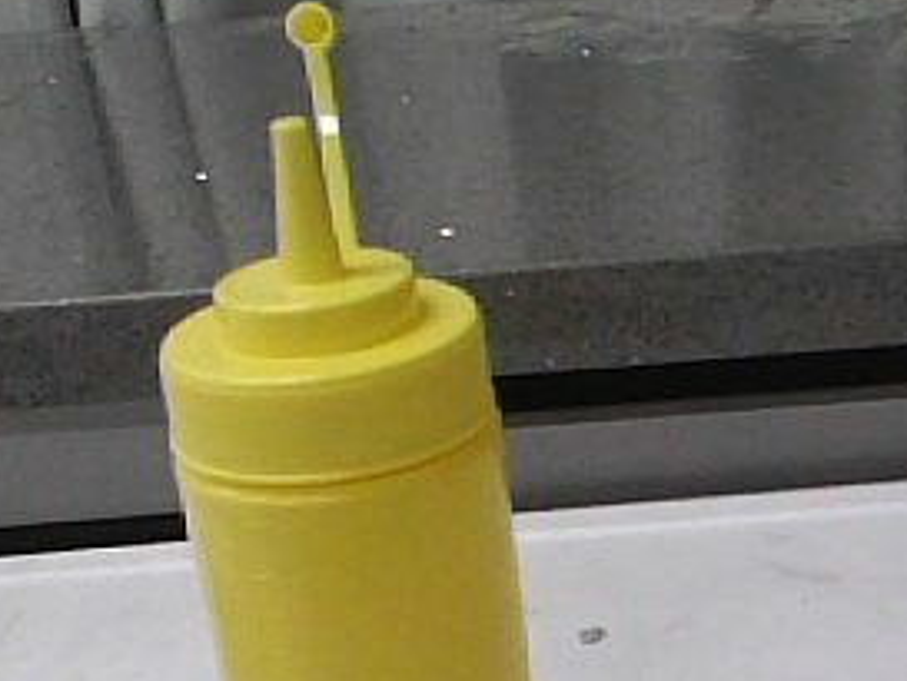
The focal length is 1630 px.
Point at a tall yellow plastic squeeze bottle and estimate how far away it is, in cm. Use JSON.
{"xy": [333, 423], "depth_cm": 28.8}
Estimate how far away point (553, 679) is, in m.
0.49
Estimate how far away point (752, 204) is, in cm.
62.3
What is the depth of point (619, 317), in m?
0.58
